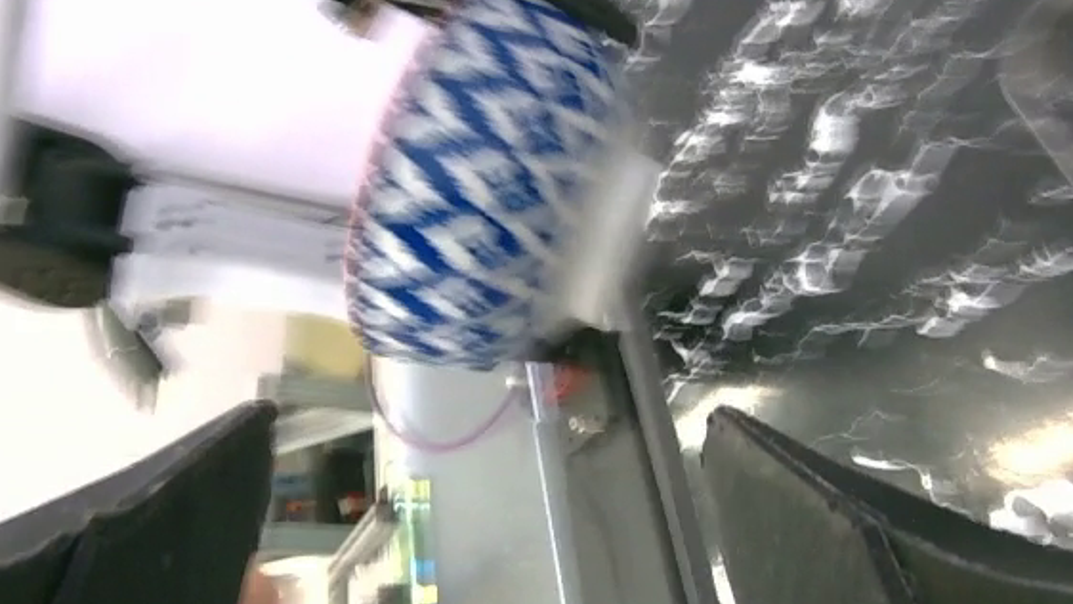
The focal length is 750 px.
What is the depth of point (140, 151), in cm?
80.1
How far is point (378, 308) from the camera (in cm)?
19.0
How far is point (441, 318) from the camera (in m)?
0.188
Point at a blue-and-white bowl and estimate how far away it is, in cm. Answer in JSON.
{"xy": [495, 134], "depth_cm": 17.2}
